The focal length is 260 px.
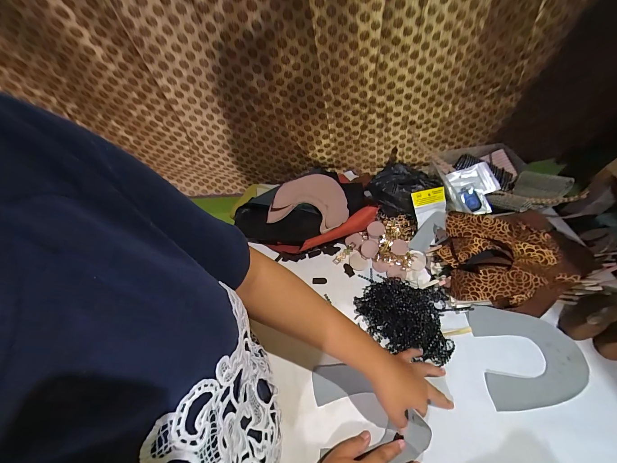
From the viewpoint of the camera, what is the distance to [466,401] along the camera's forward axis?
1.306 ft

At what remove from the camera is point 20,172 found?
4.99 inches

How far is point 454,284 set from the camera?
46.8cm

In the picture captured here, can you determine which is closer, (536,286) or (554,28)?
(536,286)

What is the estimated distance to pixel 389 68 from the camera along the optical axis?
0.49 metres

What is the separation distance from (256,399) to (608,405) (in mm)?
519

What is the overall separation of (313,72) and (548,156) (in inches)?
28.01

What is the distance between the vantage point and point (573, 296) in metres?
0.45

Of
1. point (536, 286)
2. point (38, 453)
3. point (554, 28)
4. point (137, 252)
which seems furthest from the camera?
point (554, 28)

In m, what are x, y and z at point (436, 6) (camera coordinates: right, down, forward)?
(0.201, -0.354, 0.414)

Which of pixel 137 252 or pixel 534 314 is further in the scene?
pixel 534 314

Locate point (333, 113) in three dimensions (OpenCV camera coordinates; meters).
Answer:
(0.054, -0.250, 0.558)

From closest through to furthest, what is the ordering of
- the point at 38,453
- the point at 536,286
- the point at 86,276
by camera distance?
1. the point at 38,453
2. the point at 86,276
3. the point at 536,286

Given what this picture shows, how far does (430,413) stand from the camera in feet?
1.29

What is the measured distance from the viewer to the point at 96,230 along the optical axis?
14.4 cm

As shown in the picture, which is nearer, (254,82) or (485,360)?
(485,360)

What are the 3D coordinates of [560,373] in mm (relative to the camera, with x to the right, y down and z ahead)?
(395, 222, 413)

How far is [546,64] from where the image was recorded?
19.70 inches

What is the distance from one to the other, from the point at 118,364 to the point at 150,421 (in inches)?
1.45

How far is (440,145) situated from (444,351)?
1.562 feet

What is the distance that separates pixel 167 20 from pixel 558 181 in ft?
2.47

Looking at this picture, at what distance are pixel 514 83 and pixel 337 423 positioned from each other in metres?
0.70

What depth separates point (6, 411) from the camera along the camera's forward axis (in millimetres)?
101
